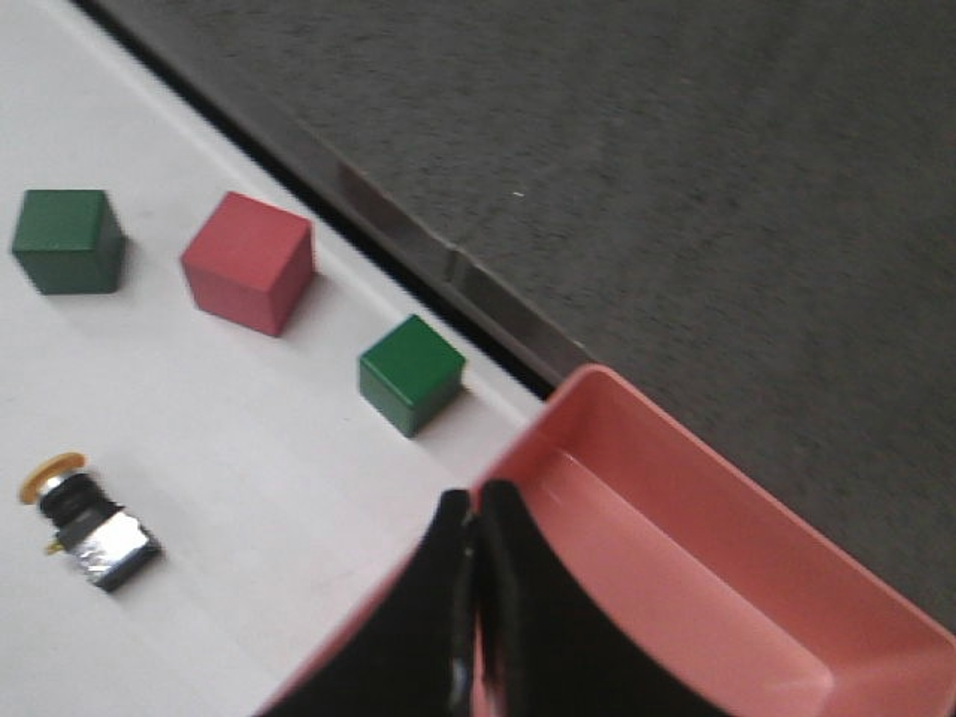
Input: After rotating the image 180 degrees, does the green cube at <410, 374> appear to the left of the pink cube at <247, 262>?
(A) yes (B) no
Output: A
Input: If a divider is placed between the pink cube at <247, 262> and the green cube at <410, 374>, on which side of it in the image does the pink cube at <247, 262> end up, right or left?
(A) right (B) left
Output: B
